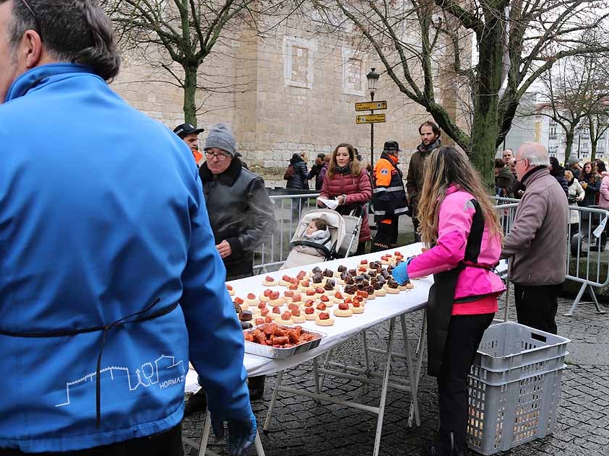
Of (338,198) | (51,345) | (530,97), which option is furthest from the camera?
(530,97)

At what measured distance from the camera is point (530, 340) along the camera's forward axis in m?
4.69

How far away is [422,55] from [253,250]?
28.4ft

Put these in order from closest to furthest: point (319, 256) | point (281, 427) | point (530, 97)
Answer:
1. point (281, 427)
2. point (319, 256)
3. point (530, 97)

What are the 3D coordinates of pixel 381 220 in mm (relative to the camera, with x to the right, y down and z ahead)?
(1163, -113, 10122)

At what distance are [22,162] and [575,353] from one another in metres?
6.25

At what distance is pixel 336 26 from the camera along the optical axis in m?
13.8

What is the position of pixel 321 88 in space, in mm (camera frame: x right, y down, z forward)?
(700, -5613, 27195)

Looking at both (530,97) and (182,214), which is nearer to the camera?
(182,214)

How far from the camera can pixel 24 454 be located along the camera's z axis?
1.40 m

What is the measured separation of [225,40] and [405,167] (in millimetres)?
10996

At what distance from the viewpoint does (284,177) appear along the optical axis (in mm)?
22502

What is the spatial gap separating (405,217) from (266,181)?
29.6ft

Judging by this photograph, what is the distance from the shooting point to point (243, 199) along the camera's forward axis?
5163 mm

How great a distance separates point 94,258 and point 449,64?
1422 centimetres

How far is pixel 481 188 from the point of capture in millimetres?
3956

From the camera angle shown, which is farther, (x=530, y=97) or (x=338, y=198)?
(x=530, y=97)

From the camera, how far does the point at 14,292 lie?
1.37 m

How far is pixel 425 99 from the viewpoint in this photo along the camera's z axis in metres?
12.0

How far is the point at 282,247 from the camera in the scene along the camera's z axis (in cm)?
840

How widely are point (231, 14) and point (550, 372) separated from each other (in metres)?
10.4

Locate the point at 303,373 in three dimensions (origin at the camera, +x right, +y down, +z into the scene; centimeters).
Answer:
(-1, 126, 583)

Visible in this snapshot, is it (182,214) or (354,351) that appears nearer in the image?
(182,214)
